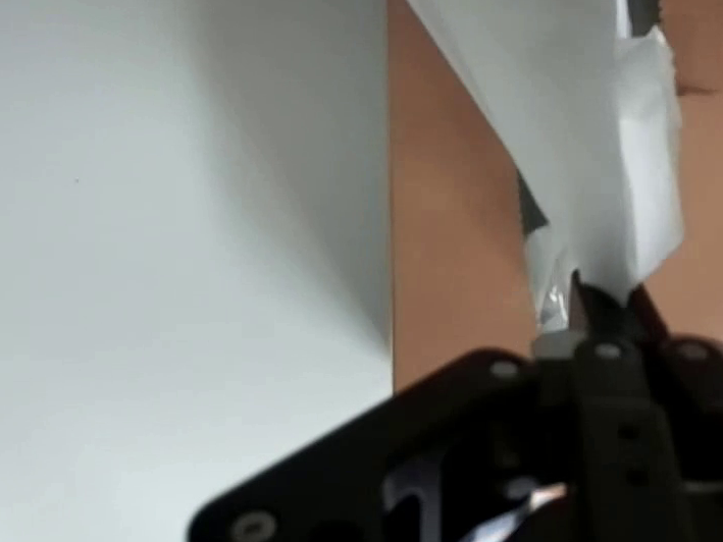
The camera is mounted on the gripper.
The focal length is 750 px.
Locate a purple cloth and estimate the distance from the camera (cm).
I can't answer that: there isn't a purple cloth in the photo.
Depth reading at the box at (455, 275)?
22.4 centimeters.
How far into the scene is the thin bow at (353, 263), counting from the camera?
I don't see a thin bow.
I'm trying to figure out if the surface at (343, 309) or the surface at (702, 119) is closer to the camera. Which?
Should be the surface at (702, 119).
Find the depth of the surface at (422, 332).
About 22.8 centimeters.
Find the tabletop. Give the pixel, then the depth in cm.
(124, 327), 37.4 centimeters
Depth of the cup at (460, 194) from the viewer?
No cup in view, so I can't say.
